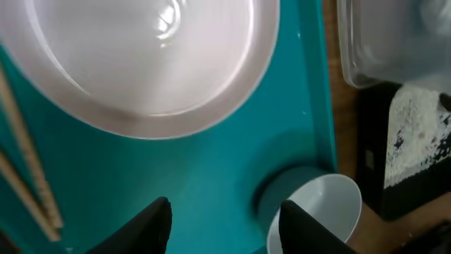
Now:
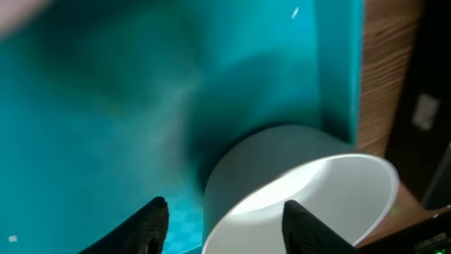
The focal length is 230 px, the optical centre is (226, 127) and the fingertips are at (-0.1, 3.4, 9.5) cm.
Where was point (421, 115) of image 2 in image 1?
[368, 161]
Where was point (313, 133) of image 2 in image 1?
[315, 168]
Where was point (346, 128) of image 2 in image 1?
[331, 166]
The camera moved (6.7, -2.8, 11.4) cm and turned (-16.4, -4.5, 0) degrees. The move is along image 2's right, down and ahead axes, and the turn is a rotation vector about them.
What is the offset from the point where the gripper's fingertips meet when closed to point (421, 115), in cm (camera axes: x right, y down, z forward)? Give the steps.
In image 1: (368, 161)
Lens distortion: small
Without the rotation = (368, 161) rotated by (16.4, 4.5, 0) degrees = (394, 95)
Shift in x = 394 - 421 = -27 px
Pixels from centre = 394 - 226 = 168 px
Depth = (focal length * move right - pixels from centre * move ahead) / shift = (230 * 6.7 - 168 * 11.4) / (-27) = (1541 - 1915.2) / (-27) = -374.2 / (-27) = 13.9 cm
Right of the camera ≈ 12.0 cm
Down from the camera ≈ -0.8 cm
Offset = (right, down, depth) - fingertips = (12.0, -0.8, 13.9) - (-0.1, 3.4, 9.5) = (12.1, -4.2, 4.4) cm
Would closing now pinch that exact spot? no
